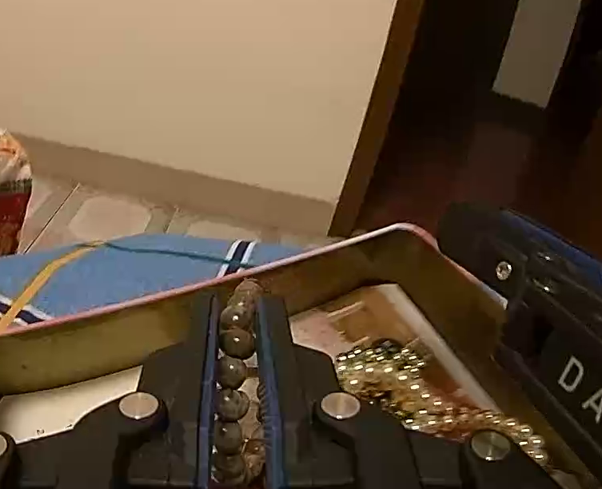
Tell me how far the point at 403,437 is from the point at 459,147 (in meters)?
2.34

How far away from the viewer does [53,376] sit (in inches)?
6.16

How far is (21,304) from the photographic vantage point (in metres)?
0.19

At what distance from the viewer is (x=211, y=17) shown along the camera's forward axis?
1035 mm

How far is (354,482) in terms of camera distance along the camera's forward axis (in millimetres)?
68

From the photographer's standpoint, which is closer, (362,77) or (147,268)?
(147,268)

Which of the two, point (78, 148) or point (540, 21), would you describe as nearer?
point (78, 148)

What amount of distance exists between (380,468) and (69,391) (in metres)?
0.14

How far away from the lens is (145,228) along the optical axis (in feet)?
4.09

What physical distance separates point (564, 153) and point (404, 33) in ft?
6.60

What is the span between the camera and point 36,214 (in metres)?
1.16

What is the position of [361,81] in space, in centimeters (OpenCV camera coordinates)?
(15.3, -38.8, 113.7)

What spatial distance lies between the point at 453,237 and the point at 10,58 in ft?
4.31

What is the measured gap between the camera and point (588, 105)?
269.4 cm

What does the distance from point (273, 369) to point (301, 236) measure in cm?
128.2

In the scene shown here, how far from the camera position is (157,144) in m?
1.24

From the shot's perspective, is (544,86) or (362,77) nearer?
(362,77)

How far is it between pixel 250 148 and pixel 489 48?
2032 mm

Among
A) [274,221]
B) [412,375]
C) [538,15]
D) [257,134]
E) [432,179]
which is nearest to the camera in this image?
[412,375]

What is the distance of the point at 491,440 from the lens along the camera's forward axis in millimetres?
74

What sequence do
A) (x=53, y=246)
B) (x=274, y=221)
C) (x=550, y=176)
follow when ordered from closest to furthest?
(x=53, y=246), (x=274, y=221), (x=550, y=176)

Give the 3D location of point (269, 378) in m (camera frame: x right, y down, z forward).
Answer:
(-0.005, 0.025, 0.090)

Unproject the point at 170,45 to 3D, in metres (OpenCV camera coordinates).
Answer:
(-0.305, -0.472, 1.075)
